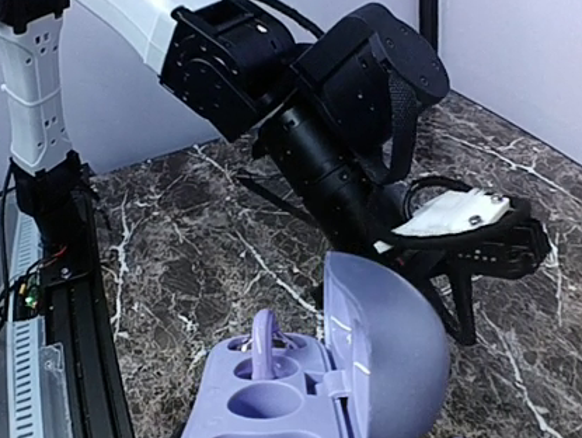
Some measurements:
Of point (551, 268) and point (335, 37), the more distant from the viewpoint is point (551, 268).
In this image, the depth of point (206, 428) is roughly 2.9 inches.
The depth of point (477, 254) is 9.3 inches.
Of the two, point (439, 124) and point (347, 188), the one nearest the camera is point (347, 188).
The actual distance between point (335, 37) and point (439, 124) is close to 23.7 inches.
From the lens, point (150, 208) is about 26.5 inches away.
